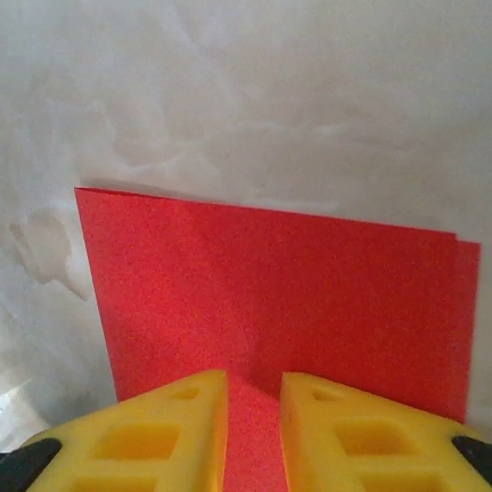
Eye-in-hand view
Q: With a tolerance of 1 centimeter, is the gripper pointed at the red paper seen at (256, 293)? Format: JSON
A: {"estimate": false}
